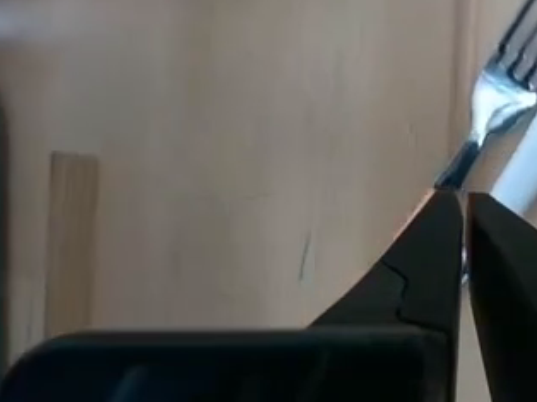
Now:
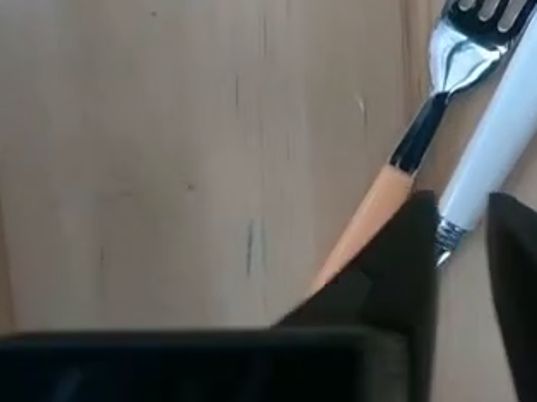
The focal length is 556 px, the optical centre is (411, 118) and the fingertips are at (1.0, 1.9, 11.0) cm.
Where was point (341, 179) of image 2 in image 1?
[389, 200]
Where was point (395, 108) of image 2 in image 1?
[441, 145]
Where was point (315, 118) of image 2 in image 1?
[374, 147]
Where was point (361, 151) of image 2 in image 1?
[410, 176]
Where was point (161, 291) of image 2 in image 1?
[219, 290]
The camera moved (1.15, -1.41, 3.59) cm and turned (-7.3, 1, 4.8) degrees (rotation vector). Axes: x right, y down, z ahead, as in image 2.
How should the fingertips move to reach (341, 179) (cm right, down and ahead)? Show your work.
In image 1: (389, 200)
Lens distortion: small
Corrected for the turn = (389, 200) rotated by (7.3, -1, -4.8) degrees = (383, 131)
Parallax in y = 131 - 179 = -48 px
Pixels from centre = 131 - 118 = 13 px
Depth = (focal length × move down - pixels from centre × move ahead) / parallax = (556 × (-1.41) - 13 × 3.59) / (-48) = (-783.96 - 46.67) / (-48) = -830.63 / (-48) = 17.3 cm
Right of the camera = (x - centre x) × depth / focal length = (341 - 411) × 17.3 / 556 = -2.2 cm
Down from the camera = (y - centre y) × depth / focal length = (179 - 118) × 17.3 / 556 = 1.9 cm
Offset = (right, down, depth) - fingertips = (-2.2, 1.9, 17.3) - (1.0, 1.9, 11.0) = (-3.2, 0.0, 6.3) cm
Is that point where the fingertips would close? no
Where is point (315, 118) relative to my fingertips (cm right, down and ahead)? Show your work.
In image 1: (374, 147)
Lens distortion: small
Corrected for the turn = (374, 147) rotated by (7.3, -1, -4.8) degrees = (364, 80)
Parallax in x = 364 - 315 = 49 px
Pixels from centre = 364 - 411 = -47 px
Depth = (focal length × move right - pixels from centre × move ahead) / parallax = (556 × 1.15 - (-47) × 3.59) / 49 = (639.4 - (-168.73)) / 49 = 808.13 / 49 = 16.5 cm
Right of the camera = (x - centre x) × depth / focal length = (315 - 411) × 16.5 / 556 = -2.8 cm
Down from the camera = (y - centre y) × depth / focal length = (118 - 118) × 16.5 / 556 = 0.0 cm
Offset = (right, down, depth) - fingertips = (-2.8, 0.0, 16.5) - (1.0, 1.9, 11.0) = (-3.8, -1.9, 5.5) cm
Is that point where the fingertips would close? no
